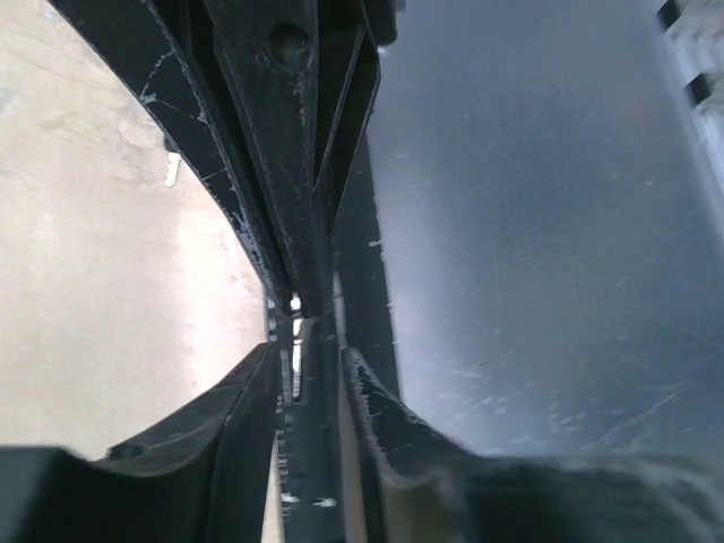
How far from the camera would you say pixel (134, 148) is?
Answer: about 46.2cm
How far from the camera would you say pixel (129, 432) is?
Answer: about 38.4cm
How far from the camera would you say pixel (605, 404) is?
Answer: about 45.6cm
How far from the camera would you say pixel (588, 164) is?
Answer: about 53.9cm
